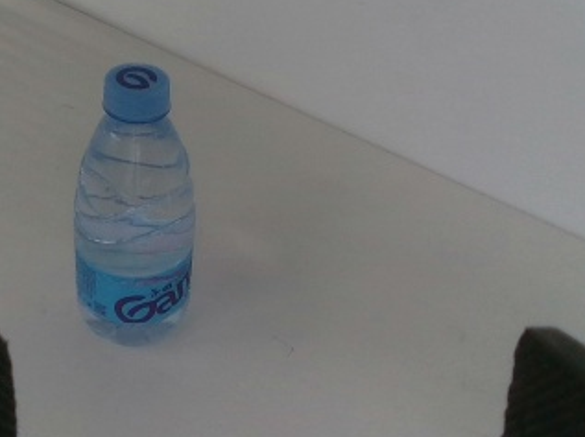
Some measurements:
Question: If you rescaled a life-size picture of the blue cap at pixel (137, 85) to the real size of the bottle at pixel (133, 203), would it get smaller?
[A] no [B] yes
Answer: [A]

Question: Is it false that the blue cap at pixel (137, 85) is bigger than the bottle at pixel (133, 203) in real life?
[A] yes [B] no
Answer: [A]

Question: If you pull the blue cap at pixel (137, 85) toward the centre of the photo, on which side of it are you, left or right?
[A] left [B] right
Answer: [B]

